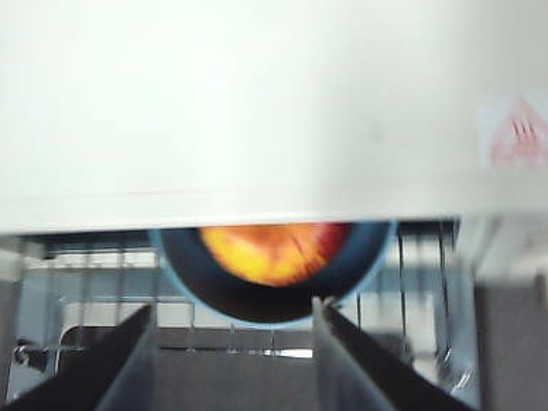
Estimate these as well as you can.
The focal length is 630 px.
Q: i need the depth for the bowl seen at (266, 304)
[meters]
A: 0.30 m
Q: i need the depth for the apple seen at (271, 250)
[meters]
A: 0.29 m
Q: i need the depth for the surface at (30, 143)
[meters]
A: 0.26 m
